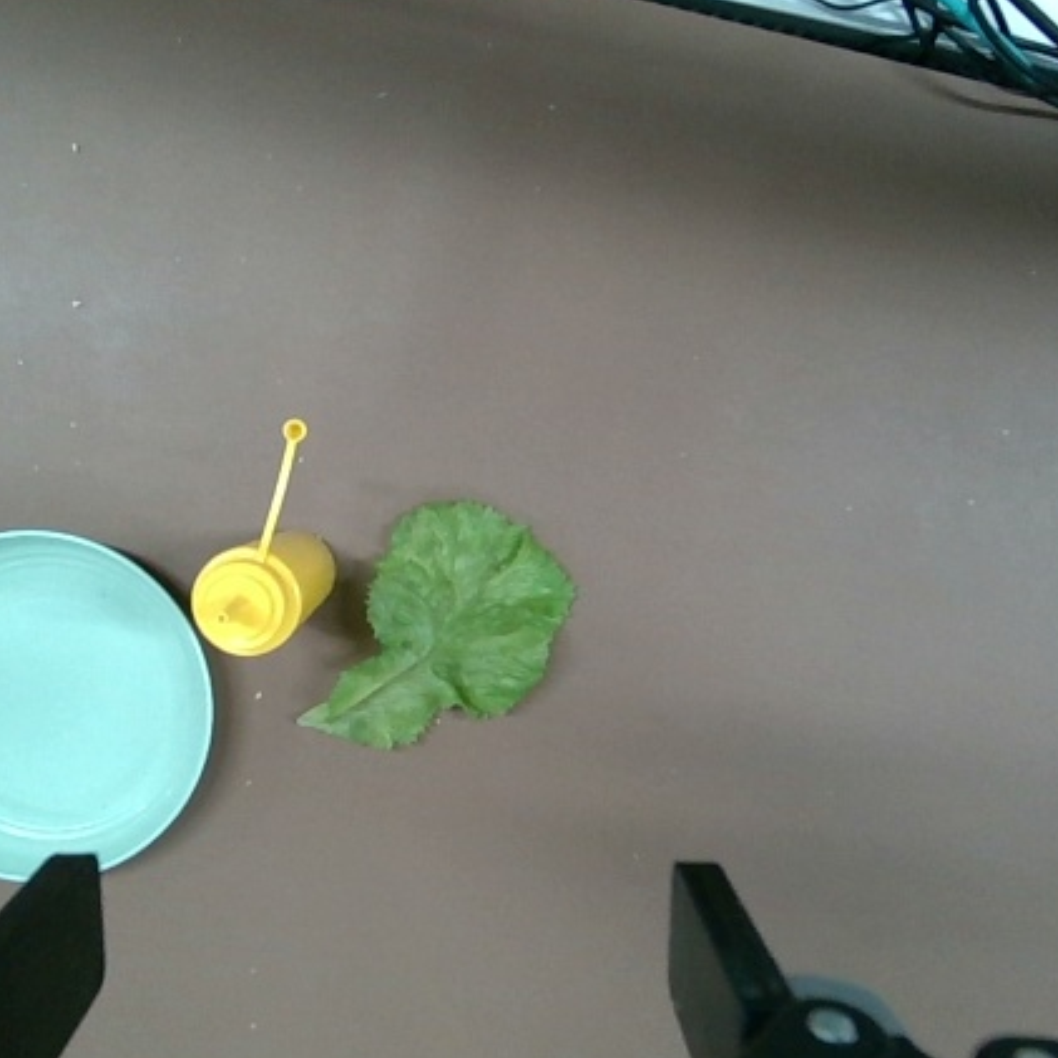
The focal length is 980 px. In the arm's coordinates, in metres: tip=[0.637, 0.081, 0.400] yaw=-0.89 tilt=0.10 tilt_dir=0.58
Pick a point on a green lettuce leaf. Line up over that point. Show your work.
Green lettuce leaf: pixel (453, 621)
Where the gripper would land: (427, 626)
Gap right in the picture ≈ 0.015 m
Gap up in the picture ≈ 0.002 m
Picture right, in the arm's axes = (cos(yaw), sin(yaw)) = (cos(-0.89), sin(-0.89)) = (0.629, -0.777)
Picture up, in the arm's axes = (-sin(yaw), cos(yaw)) = (0.777, 0.629)
Move = gap right * picture right + gap up * picture up = 0.015 * (0.629, -0.777) + 0.002 * (0.777, 0.629) = (0.011, -0.010) m
New position = tip + move = (0.637, 0.081) + (0.011, -0.010) = (0.648, 0.071) m
Length of the move = sqrt(0.011^2 + (-0.010)^2) = 0.015 m
Lined up before the move (within 0.02 m)? 0.015 < 0.02, so yes
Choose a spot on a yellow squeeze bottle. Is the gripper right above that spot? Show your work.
Yellow squeeze bottle: pixel (257, 594)
Where the gripper would land: (427, 626)
Gap right in the picture ≈ -0.069 m
Gap up in the picture ≈ 0.030 m
Picture right, in the arm's axes = (cos(yaw), sin(yaw)) = (cos(-0.89), sin(-0.89)) = (0.629, -0.777)
Picture up, in the arm's axes = (-sin(yaw), cos(yaw)) = (0.777, 0.629)
Move = gap right * picture right + gap up * picture up = -0.069 * (0.629, -0.777) + 0.030 * (0.777, 0.629) = (-0.020, 0.072) m
New position = tip + move = (0.637, 0.081) + (-0.020, 0.072) = (0.617, 0.153) m
Length of the move = sqrt((-0.020)^2 + 0.072^2) = 0.075 m
Lined up (within 0.02 m)? 0.075 >= 0.02, so no
